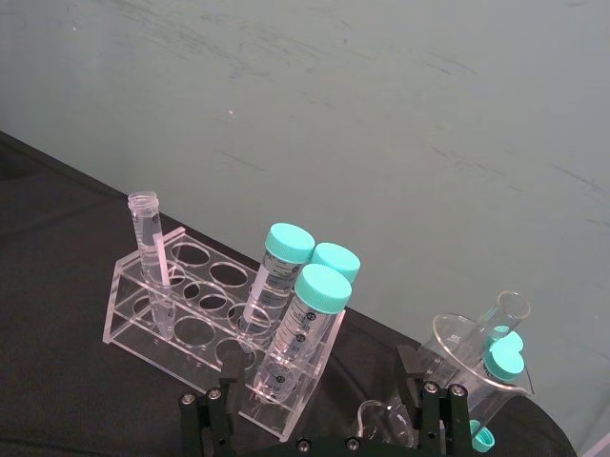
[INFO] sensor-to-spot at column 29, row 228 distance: 0.353 m
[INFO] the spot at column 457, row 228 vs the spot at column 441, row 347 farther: the spot at column 457, row 228
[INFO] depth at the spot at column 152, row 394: 0.258 m
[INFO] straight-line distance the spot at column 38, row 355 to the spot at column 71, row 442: 0.068 m
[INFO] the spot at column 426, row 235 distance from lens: 0.746 m
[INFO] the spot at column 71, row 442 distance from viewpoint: 0.217 m
